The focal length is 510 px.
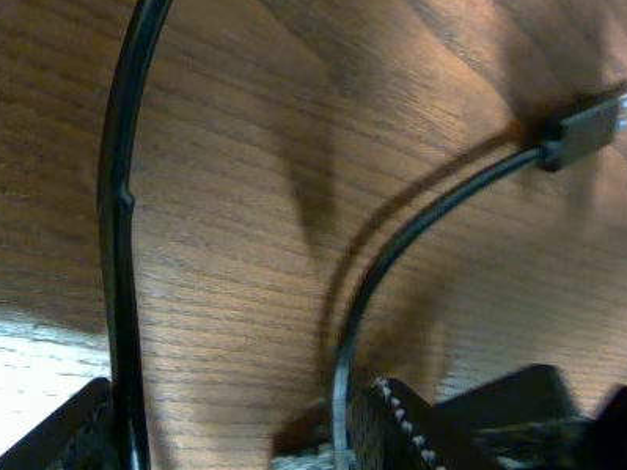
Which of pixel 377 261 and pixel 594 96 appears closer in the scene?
pixel 377 261

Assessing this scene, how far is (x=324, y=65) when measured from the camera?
107 mm

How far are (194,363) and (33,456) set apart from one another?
6.0cm

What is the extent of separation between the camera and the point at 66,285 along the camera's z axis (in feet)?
0.312

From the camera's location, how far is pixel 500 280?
0.559ft

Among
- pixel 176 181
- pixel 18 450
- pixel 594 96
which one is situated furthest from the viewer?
pixel 594 96

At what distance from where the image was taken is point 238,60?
96mm

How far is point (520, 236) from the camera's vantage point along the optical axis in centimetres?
16.6

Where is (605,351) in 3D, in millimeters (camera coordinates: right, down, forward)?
(120, 48, 230)

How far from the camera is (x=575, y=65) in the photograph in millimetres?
148

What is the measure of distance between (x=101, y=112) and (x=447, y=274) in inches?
4.23

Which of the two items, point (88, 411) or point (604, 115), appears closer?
point (88, 411)

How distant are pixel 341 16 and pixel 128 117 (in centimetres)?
4.8

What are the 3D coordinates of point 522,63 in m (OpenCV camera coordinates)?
(0.053, -0.044, 0.137)

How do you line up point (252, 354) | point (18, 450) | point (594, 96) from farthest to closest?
point (594, 96) → point (252, 354) → point (18, 450)

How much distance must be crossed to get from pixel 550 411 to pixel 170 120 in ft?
0.387

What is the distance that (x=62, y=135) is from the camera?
3.31 inches

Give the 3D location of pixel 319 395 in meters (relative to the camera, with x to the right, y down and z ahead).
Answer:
(0.001, 0.045, 0.147)

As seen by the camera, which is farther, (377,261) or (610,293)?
(610,293)

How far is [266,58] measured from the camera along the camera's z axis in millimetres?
99

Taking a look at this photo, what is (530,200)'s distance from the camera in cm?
16.2

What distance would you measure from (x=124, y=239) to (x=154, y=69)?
0.033 m

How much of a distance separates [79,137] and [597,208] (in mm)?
167
